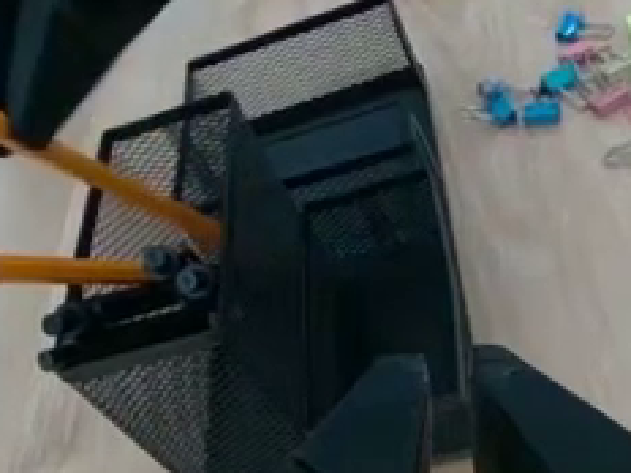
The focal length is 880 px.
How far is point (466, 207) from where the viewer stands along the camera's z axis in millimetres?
360

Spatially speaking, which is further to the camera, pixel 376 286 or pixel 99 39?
pixel 376 286

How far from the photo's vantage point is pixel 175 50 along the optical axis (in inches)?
20.85

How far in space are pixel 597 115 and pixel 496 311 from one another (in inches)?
4.04

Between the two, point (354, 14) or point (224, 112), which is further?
point (354, 14)

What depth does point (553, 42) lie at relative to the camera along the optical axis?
1.324 feet

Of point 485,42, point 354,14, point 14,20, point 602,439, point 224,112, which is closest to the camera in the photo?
point 602,439

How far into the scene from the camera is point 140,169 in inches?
12.20

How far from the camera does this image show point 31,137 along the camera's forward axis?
0.234m

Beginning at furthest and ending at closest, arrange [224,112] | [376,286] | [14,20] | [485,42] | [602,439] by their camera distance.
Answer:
[485,42], [376,286], [224,112], [14,20], [602,439]

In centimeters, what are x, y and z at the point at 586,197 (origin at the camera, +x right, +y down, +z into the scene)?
(10.6, -1.5, 33.9)

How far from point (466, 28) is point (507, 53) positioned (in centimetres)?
3.3

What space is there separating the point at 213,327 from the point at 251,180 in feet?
0.219

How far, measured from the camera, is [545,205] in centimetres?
34.5

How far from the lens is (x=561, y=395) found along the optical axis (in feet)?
0.294

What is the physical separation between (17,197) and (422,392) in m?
0.438

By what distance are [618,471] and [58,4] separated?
0.204m

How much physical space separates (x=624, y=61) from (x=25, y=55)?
255 mm

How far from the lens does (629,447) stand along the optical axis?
0.076m

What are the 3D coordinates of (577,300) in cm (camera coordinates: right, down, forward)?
(9.4, 2.3, 31.2)

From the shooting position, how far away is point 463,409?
0.967 feet

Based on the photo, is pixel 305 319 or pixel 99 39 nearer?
pixel 99 39

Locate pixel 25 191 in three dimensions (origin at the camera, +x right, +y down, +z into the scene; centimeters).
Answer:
(-15.9, -2.5, 49.4)
